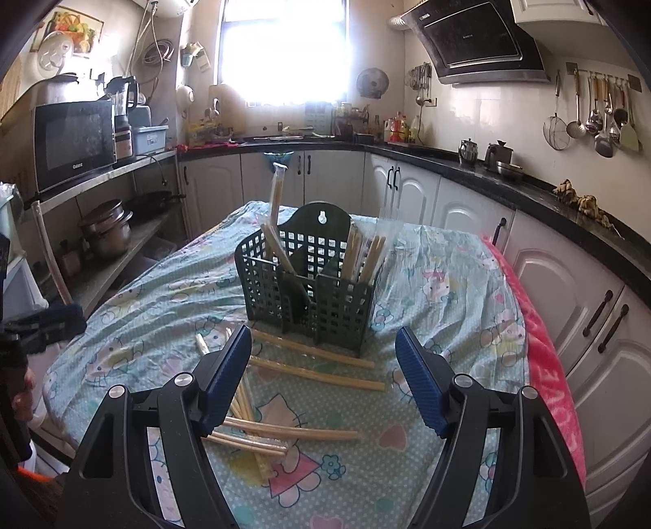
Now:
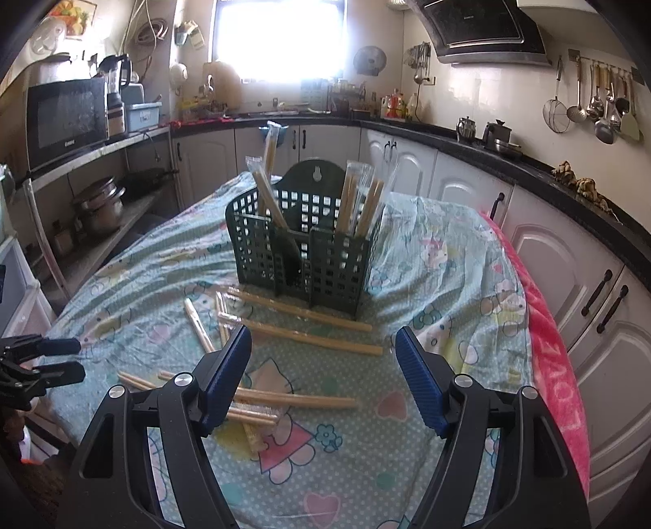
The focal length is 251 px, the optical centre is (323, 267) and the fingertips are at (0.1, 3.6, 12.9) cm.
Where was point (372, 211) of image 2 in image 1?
[375, 263]
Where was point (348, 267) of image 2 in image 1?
[353, 309]
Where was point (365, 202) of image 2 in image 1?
[368, 255]
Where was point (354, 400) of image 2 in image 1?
[357, 432]
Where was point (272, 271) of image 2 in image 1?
[280, 310]
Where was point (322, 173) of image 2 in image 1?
[327, 216]
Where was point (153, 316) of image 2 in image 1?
[165, 349]
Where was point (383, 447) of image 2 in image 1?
[383, 474]
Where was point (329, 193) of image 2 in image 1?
[334, 235]
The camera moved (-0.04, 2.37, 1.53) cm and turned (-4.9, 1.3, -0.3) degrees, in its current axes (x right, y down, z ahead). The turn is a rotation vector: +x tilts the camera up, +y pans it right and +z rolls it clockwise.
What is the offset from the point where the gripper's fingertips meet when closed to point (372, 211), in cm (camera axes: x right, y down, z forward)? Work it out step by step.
Same point in image 1: (375, 263)
Lens distortion: small
Without the rotation = (375, 263) rotated by (4.9, -1.3, 0.3) degrees = (369, 242)
Shift in y = 242 - 211 = 31 px
Pixels from centre = 242 - 267 = -25 px
Depth = (focal length × move down - pixels from centre × move ahead) / shift = (251 × 2.37 - (-25) × 1.53) / 31 = (594.87 - (-38.25)) / 31 = 633.12 / 31 = 20.4 cm
Right of the camera ≈ 4.2 cm
Down from the camera ≈ -4.7 cm
From the fingertips = (right, down, depth) - fingertips = (4.2, -4.7, 20.4) - (0.1, 3.6, 12.9) = (4.1, -8.3, 7.5) cm
Would the fingertips close on that exact spot? no
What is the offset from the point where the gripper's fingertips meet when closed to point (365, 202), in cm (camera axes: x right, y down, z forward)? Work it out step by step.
Same point in image 1: (368, 255)
Lens distortion: small
Without the rotation = (368, 255) rotated by (4.9, -1.3, 0.3) degrees = (363, 234)
Shift in y = 234 - 202 = 32 px
Pixels from centre = 234 - 267 = -33 px
Depth = (focal length × move down - pixels from centre × move ahead) / shift = (251 × 2.37 - (-33) × 1.53) / 32 = (594.87 - (-50.49)) / 32 = 645.36 / 32 = 20.2 cm
Right of the camera ≈ 3.6 cm
Down from the camera ≈ -5.5 cm
From the fingertips = (right, down, depth) - fingertips = (3.6, -5.5, 20.2) - (0.1, 3.6, 12.9) = (3.5, -9.1, 7.3) cm
Would the fingertips close on that exact spot? no
